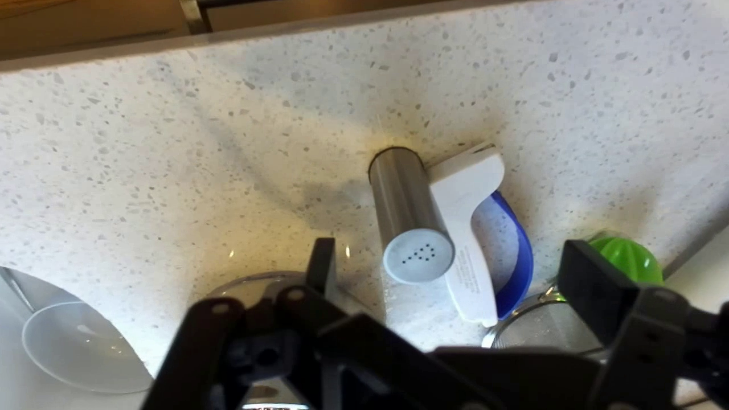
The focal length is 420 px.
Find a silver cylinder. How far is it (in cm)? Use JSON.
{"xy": [413, 234], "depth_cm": 18.3}
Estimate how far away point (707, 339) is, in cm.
11.0
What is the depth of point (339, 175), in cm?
25.3
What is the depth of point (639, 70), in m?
0.23
